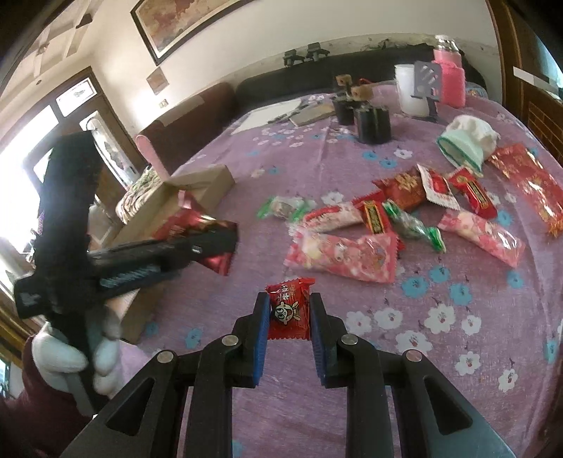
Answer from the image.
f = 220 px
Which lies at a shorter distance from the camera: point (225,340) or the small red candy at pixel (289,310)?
point (225,340)
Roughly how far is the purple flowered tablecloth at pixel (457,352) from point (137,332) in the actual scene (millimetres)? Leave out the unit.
318
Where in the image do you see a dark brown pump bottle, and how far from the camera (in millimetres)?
Dark brown pump bottle not found.
